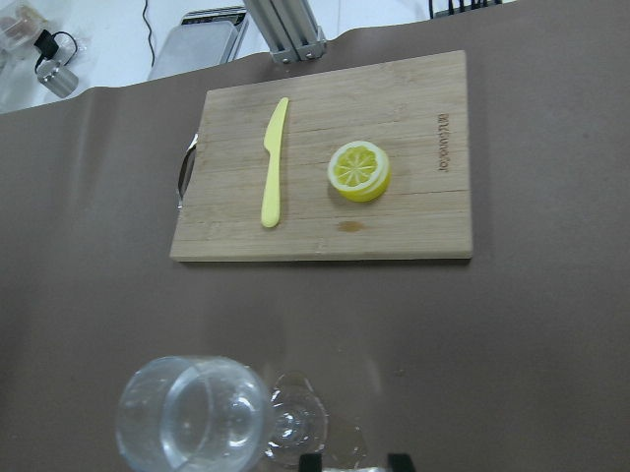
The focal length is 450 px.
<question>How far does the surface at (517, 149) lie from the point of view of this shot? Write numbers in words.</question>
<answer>Four hundred fifty millimetres</answer>
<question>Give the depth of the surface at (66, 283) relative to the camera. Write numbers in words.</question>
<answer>Five hundred eighty-four millimetres</answer>
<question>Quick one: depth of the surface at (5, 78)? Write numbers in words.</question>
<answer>One thousand thirty-nine millimetres</answer>
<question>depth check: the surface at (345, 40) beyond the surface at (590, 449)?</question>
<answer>Yes</answer>
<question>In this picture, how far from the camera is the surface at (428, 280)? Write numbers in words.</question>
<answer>Four hundred thirty millimetres</answer>
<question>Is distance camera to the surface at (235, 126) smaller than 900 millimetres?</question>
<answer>Yes</answer>
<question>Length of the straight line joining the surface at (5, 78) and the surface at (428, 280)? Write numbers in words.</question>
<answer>One thousand ninety-seven millimetres</answer>
